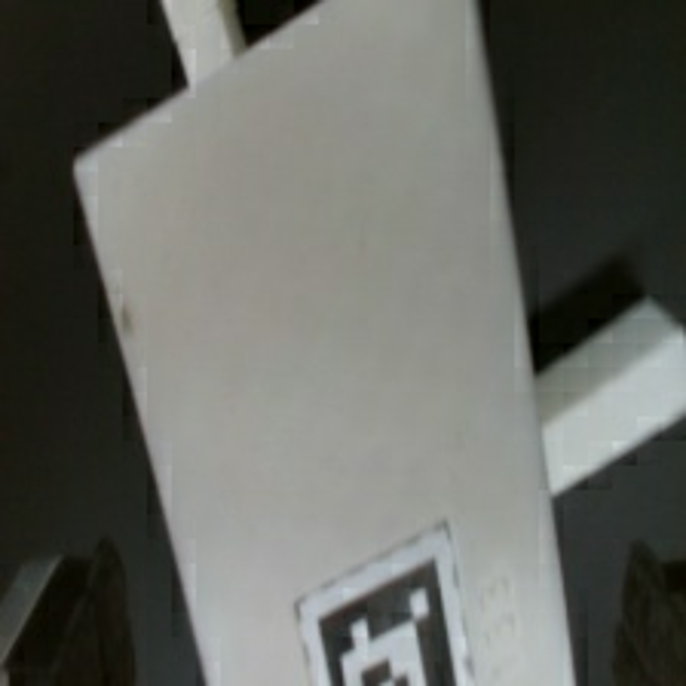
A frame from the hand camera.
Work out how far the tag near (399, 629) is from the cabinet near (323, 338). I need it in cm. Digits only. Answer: 3.1
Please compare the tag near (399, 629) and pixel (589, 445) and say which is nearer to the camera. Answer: tag near (399, 629)
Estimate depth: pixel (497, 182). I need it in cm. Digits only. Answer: 6.9
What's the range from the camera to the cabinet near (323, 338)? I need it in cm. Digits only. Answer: 7.3
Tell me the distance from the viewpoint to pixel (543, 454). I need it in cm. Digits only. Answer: 7.7
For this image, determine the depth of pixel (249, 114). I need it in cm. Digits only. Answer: 6.8
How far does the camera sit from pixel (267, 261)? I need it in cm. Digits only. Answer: 7.1
